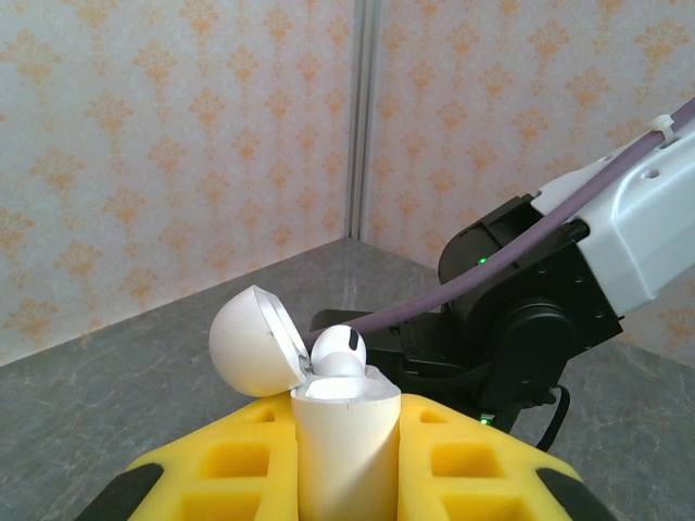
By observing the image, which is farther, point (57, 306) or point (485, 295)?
point (57, 306)

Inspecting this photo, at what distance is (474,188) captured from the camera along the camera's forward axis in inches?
30.84

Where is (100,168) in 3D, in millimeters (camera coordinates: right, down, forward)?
(-322, -124, 565)

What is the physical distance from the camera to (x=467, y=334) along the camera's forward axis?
19.9cm

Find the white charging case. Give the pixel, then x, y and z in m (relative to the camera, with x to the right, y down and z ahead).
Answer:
(345,456), at (0.001, 0.033, 0.071)

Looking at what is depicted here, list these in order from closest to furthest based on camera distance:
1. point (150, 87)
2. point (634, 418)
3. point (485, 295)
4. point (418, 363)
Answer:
point (485, 295) < point (418, 363) < point (634, 418) < point (150, 87)

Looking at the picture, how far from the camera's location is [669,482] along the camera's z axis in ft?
1.362

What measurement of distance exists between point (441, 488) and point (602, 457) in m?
0.491

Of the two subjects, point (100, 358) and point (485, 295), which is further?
point (100, 358)

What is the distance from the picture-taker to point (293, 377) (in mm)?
78

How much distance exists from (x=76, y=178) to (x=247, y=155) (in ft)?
0.881

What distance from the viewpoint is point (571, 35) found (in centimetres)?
61.6

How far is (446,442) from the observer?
6.9cm

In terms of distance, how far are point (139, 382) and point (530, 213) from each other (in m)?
0.474

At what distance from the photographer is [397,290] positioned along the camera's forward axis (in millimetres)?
743

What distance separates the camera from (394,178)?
89.3cm

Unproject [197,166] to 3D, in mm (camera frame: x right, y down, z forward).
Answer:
(-228, -149, 668)

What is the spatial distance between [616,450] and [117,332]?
2.060 ft
